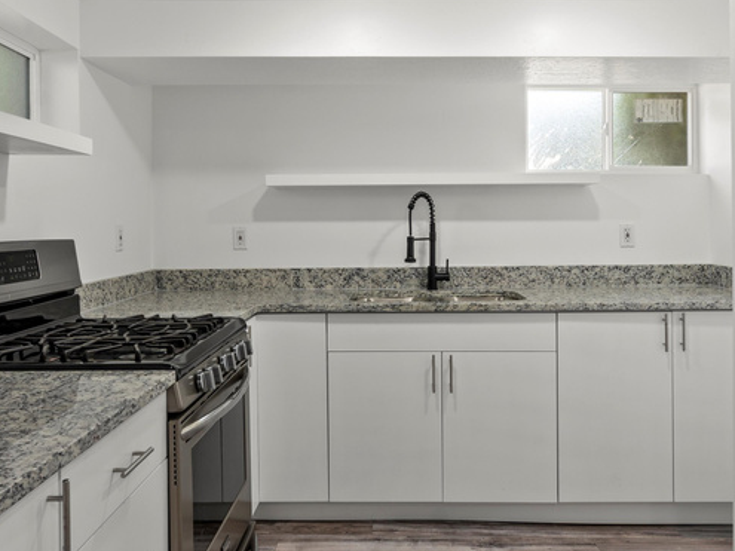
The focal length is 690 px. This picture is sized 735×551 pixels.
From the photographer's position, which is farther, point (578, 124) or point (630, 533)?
point (578, 124)

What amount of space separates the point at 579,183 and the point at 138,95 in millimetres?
2148

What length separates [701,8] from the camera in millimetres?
2682

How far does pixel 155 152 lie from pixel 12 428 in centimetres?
241

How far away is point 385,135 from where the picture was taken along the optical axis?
334cm

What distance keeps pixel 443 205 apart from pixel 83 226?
1638 millimetres

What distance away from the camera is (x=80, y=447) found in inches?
45.0

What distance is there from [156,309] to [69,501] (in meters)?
1.72

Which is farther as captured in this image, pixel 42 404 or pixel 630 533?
pixel 630 533

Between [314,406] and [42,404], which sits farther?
[314,406]

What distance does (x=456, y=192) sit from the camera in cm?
335

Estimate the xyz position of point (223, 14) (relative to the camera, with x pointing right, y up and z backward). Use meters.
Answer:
(-0.58, 1.06, -2.69)

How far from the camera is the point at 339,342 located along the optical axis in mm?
2852

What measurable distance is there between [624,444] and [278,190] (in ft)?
6.33

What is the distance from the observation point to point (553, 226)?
133 inches

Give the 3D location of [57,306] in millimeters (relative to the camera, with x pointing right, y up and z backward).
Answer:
(-1014, -92, -2283)

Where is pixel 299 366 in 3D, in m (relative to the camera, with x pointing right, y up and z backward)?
(-0.28, -0.36, -2.87)

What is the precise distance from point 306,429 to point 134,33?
69.1 inches

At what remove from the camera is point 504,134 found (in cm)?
332

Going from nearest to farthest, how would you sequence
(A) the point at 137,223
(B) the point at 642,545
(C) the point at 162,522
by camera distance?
1. (C) the point at 162,522
2. (B) the point at 642,545
3. (A) the point at 137,223

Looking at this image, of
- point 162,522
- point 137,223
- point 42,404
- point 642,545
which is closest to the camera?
point 42,404

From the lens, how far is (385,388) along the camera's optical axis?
2.86m

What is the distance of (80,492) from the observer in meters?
1.19
